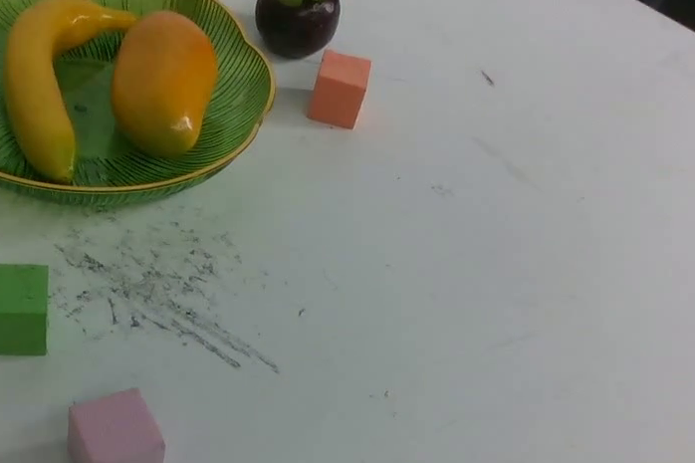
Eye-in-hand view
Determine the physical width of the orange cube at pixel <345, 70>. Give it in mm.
34

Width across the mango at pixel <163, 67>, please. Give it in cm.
6.3

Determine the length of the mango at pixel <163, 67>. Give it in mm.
95

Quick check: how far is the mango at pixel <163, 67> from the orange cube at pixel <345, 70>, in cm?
14.8

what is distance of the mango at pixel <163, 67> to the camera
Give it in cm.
55.9

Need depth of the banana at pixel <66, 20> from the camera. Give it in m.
0.595

